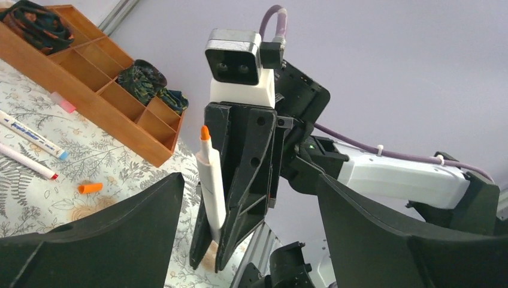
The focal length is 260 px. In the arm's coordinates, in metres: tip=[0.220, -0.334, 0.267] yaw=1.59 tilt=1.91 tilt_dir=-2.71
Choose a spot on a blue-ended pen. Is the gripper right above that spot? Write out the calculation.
Blue-ended pen: at (9, 122)
Going straight down, the gripper lands at: (219, 204)
Gap right in the image ≈ -0.196 m
Gap up in the image ≈ 0.190 m
Image right, in the arm's axes = (cos(yaw), sin(yaw)) = (cos(1.59), sin(1.59)) = (-0.019, 1.000)
Image up, in the arm's axes = (-sin(yaw), cos(yaw)) = (-1.000, -0.019)
Move = gap right × image right + gap up × image up = -0.196 × (-0.019, 1.000) + 0.190 × (-1.000, -0.019) = (-0.186, -0.200) m
Target = tip + move = (0.220, -0.334) + (-0.186, -0.200) = (0.034, -0.534) m
Distance to move = √((-0.186)² + (-0.200)²) = 0.273 m
Lined up (within 0.02 m)? 0.273 ≥ 0.02, so no
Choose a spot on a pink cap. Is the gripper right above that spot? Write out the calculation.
Pink cap: at (55, 97)
Going straight down, the gripper lands at: (219, 204)
Gap right in the image ≈ -0.216 m
Gap up in the image ≈ 0.291 m
Image right, in the arm's axes = (cos(yaw), sin(yaw)) = (cos(1.59), sin(1.59)) = (-0.019, 1.000)
Image up, in the arm's axes = (-sin(yaw), cos(yaw)) = (-1.000, -0.019)
Move = gap right × image right + gap up × image up = -0.216 × (-0.019, 1.000) + 0.291 × (-1.000, -0.019) = (-0.287, -0.222) m
Target = tip + move = (0.220, -0.334) + (-0.287, -0.222) = (-0.067, -0.556) m
Distance to move = √((-0.287)² + (-0.222)²) = 0.363 m
Lined up (within 0.02 m)? 0.363 ≥ 0.02, so no
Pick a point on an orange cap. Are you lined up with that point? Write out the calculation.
Orange cap: at (87, 188)
Going straight down, the gripper lands at: (219, 204)
Gap right in the image ≈ -0.070 m
Gap up in the image ≈ 0.184 m
Image right, in the arm's axes = (cos(yaw), sin(yaw)) = (cos(1.59), sin(1.59)) = (-0.019, 1.000)
Image up, in the arm's axes = (-sin(yaw), cos(yaw)) = (-1.000, -0.019)
Move = gap right × image right + gap up × image up = -0.070 × (-0.019, 1.000) + 0.184 × (-1.000, -0.019) = (-0.183, -0.073) m
Target = tip + move = (0.220, -0.334) + (-0.183, -0.073) = (0.037, -0.407) m
Distance to move = √((-0.183)² + (-0.073)²) = 0.197 m
Lined up (within 0.02 m)? 0.197 ≥ 0.02, so no
